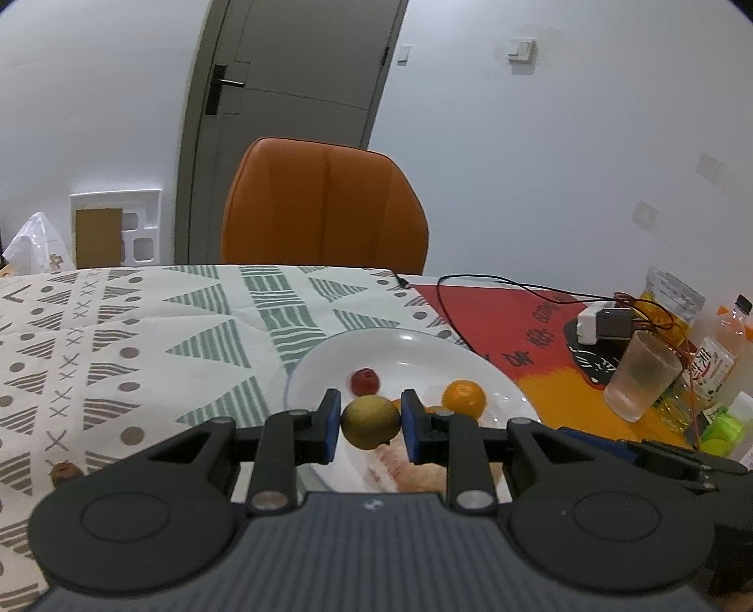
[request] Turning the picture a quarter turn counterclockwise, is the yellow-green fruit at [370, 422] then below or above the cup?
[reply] below
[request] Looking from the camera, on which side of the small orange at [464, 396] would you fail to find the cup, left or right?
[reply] left
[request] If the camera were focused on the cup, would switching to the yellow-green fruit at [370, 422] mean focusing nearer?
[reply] yes
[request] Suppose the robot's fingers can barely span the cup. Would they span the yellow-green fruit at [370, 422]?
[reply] yes
